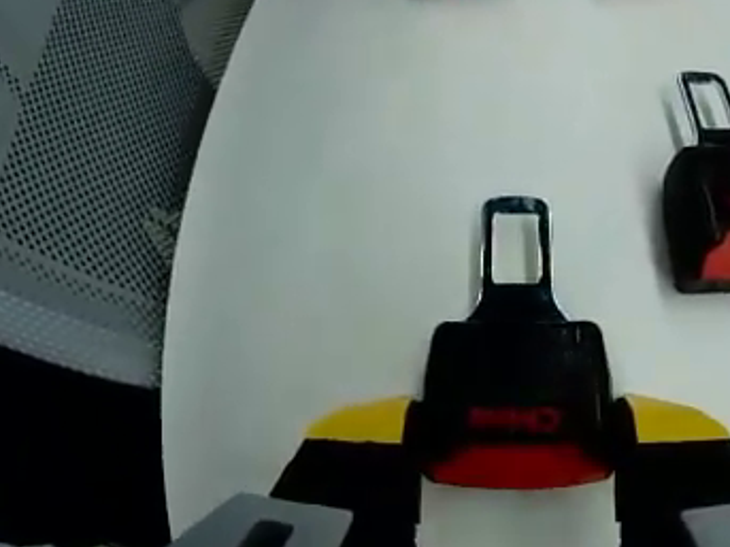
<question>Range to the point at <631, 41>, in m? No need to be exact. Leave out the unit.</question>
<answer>0.16</answer>
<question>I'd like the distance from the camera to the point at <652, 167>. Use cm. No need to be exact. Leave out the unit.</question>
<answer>14</answer>
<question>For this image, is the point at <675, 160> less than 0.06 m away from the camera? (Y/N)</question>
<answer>N</answer>
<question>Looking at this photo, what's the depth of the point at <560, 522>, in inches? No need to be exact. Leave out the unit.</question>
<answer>5</answer>
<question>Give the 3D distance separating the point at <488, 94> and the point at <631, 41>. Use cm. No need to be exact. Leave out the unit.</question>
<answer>8</answer>
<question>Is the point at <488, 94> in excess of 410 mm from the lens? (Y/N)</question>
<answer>N</answer>
